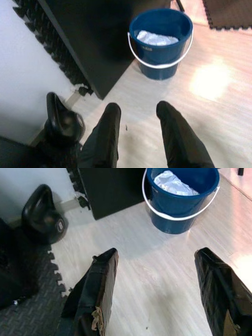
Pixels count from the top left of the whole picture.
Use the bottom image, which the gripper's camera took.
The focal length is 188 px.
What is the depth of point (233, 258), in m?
0.826
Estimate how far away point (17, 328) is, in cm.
66.7
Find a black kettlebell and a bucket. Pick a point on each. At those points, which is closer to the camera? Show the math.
Black kettlebell: pixel (42, 216), depth ≈ 77.3 cm
Bucket: pixel (183, 189), depth ≈ 85.8 cm
Compare the depths: 77.3 < 85.8
Closer to the camera: black kettlebell
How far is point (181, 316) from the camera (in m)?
0.696
